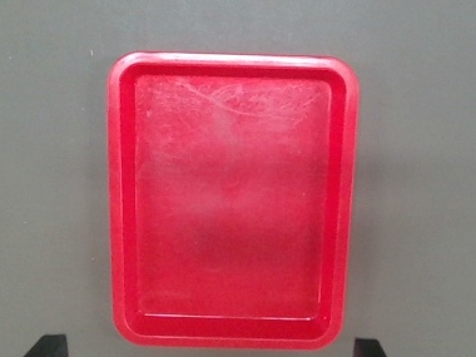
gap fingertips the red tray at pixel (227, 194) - 39.4 centimeters
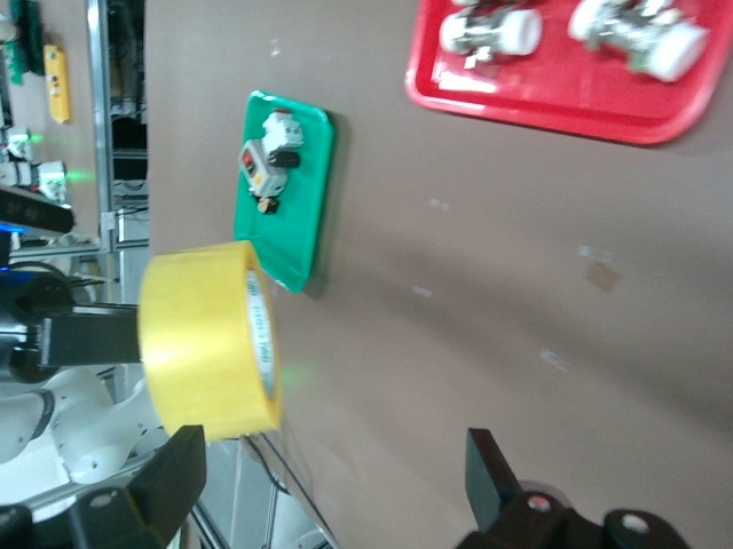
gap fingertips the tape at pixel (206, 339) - 8.6 centimeters
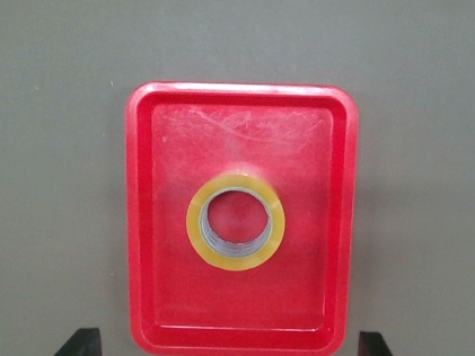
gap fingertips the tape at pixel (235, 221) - 37.9 centimeters
